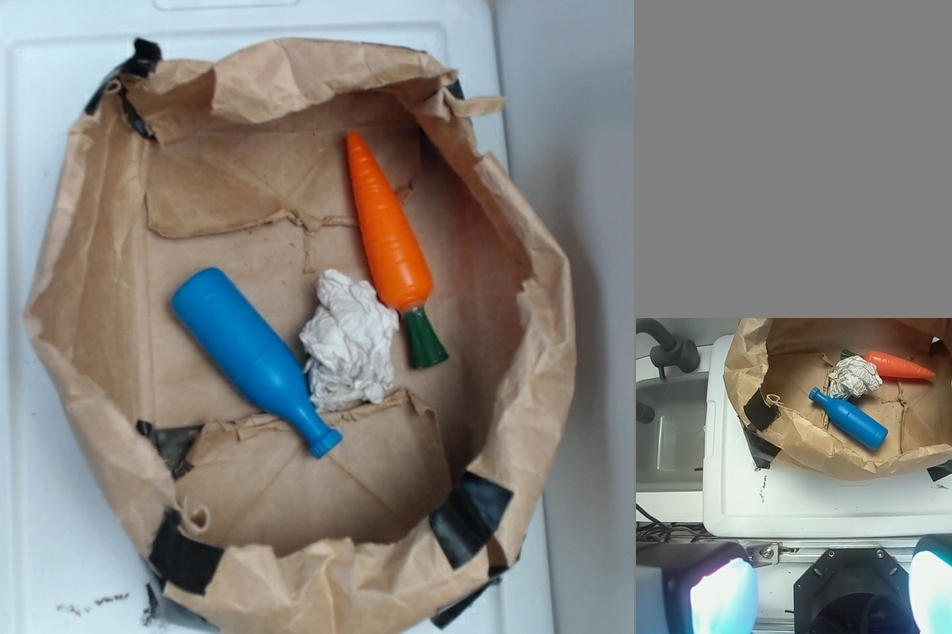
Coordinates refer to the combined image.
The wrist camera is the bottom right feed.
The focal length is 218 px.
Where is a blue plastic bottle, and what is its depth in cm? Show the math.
Pixel: (849, 419)
Edges: (811, 391), (882, 443)
Span in pixels = √((882 − 811)² + (443 − 391)²) = 88 px
True span ≈ 11.3 cm
Distance = focal length × true span / span in pixels = 218 × 11.3 / 88 = 28.0 cm
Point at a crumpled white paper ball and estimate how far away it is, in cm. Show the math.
Pixel: (855, 376)
Edges: (828, 387), (876, 368)
Span in pixels = √((876 − 828)² + (387 − 368)²) = 52 px
True span ≈ 6.4 cm
Distance = focal length × true span / span in pixels = 218 × 6.4 / 52 = 26.8 cm
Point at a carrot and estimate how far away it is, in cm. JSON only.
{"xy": [899, 365], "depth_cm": 27.8}
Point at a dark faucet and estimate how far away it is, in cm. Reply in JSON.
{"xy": [664, 348], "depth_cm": 29.2}
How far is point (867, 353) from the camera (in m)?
0.301
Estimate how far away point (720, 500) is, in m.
0.287
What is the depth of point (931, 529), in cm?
28.2
